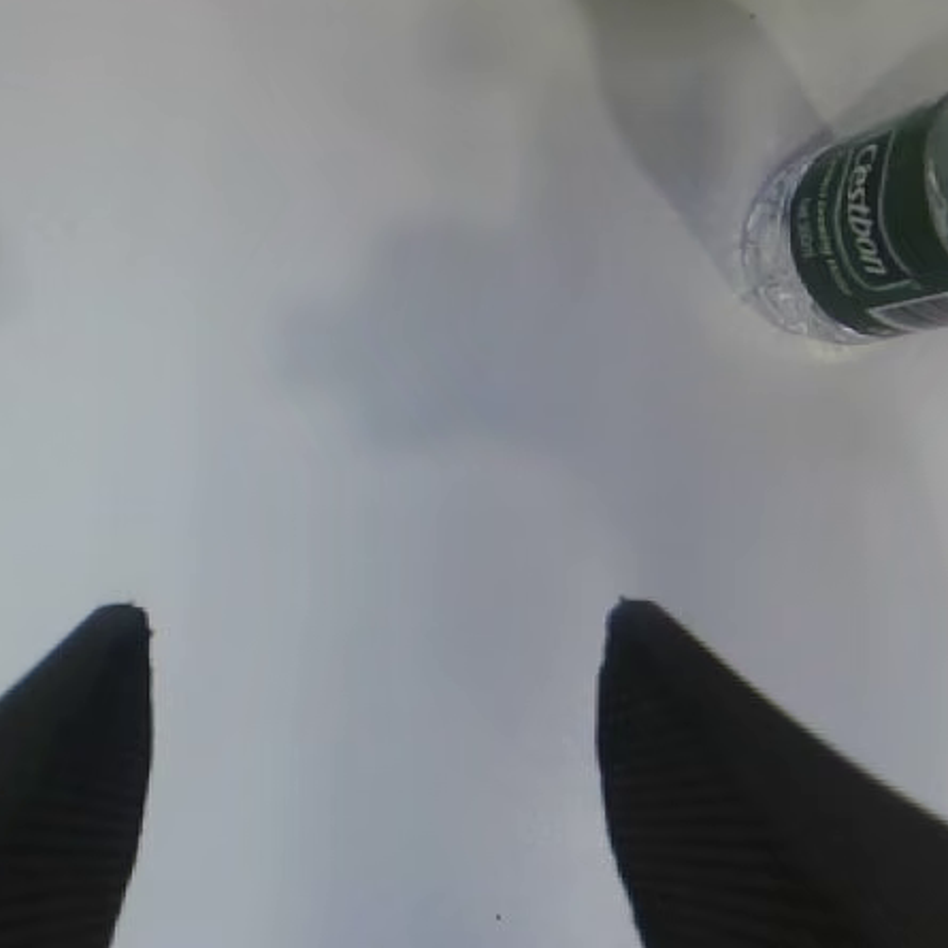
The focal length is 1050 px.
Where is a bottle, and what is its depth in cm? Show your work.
Position in the image: (895, 233)
Edge pixels: (882, 125), (918, 329)
Apparent size = sqrt((918 - 882)^2 + (329 - 125)^2) = 207 px
True size: about 5.2 cm
Depth = focal length * true size / apparent size = 1050 * 5.2 / 207 = 26.4 cm
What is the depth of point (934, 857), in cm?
7.2
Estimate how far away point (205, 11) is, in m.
0.285
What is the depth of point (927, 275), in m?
0.251
